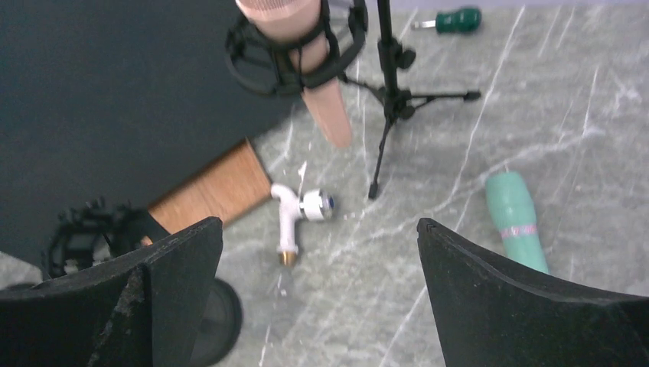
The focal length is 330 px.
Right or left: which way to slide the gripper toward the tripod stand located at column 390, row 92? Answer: Right.
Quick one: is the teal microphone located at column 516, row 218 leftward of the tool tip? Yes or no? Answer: no
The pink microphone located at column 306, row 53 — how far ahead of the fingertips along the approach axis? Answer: About 11.3 cm, forward only.
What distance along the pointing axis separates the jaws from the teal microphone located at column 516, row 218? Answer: Roughly 11.3 cm.
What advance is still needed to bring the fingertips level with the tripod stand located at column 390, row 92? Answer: Approximately 24.5 cm.
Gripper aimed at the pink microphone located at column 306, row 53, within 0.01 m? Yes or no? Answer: no
